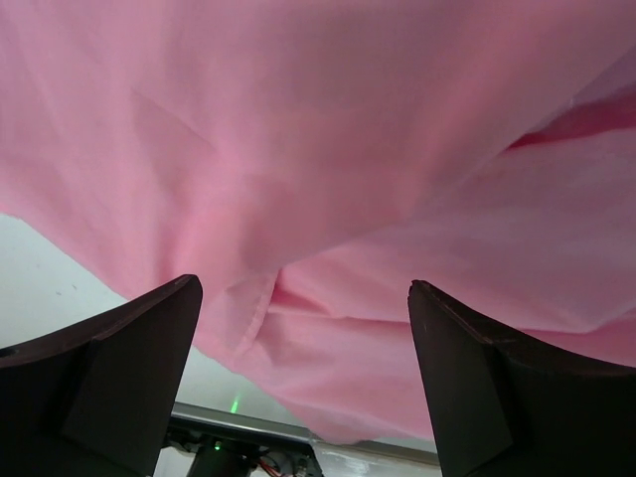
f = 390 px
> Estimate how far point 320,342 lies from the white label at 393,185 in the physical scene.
I can't find the white label in this picture.
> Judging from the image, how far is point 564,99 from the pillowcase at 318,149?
Measured point to point, point 564,99 and the pillowcase at 318,149 are 86 mm apart.
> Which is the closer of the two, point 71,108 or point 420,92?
Depth-wise, of point 71,108 and point 420,92, the nearer is point 420,92.
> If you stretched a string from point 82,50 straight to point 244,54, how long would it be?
Point 82,50 and point 244,54 are 71 mm apart.
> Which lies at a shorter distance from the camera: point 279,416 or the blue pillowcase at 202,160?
I don't see any blue pillowcase in this image.
